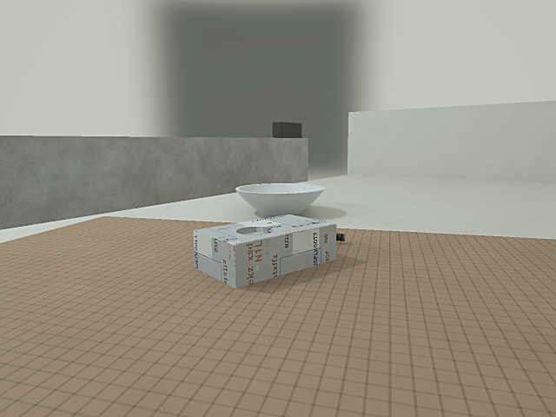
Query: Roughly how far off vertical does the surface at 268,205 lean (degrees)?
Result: 47
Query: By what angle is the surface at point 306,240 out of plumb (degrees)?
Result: 0
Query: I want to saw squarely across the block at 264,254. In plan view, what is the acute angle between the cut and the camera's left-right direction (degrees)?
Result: 50
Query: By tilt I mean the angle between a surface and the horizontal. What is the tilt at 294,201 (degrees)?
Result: 46
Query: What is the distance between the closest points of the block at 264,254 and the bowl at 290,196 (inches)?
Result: 5.1
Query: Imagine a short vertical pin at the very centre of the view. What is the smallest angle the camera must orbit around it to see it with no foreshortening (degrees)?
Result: 10
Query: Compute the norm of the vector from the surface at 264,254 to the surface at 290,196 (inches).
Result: 8.9
